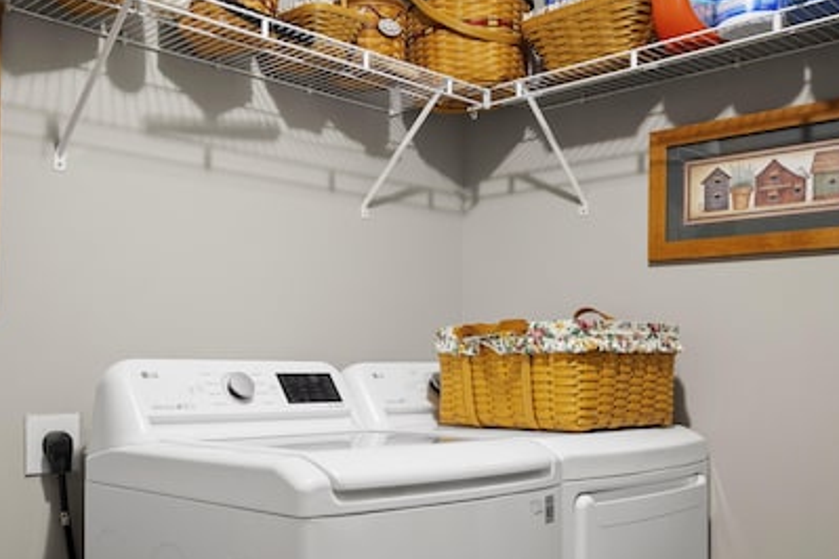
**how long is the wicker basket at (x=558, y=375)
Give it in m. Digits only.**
0.40

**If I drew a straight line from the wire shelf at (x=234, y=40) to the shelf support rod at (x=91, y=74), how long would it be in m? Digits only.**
0.30

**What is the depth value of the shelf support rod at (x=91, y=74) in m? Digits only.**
1.91

